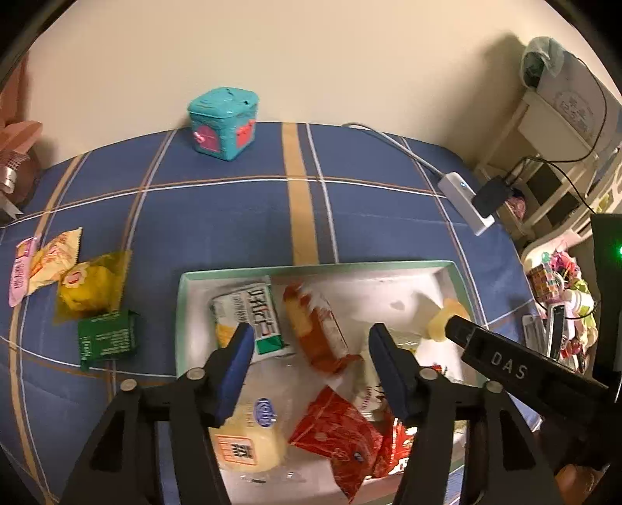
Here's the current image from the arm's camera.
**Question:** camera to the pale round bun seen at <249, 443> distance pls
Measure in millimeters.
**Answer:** 118 millimeters

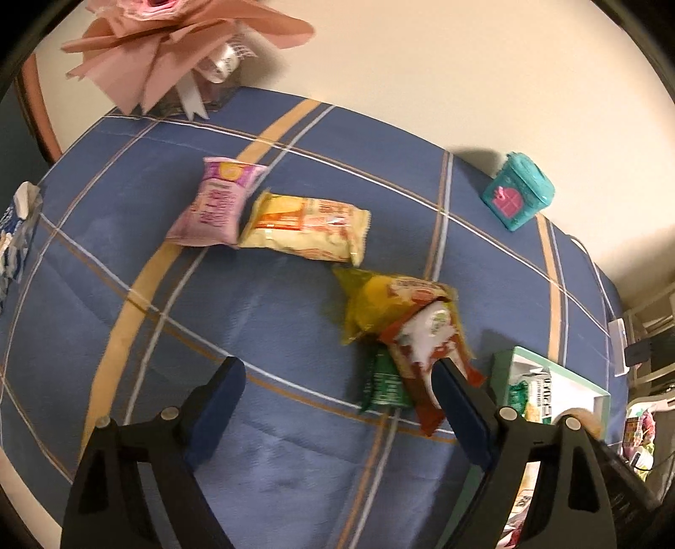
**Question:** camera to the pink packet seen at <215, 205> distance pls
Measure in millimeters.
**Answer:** 187 millimeters

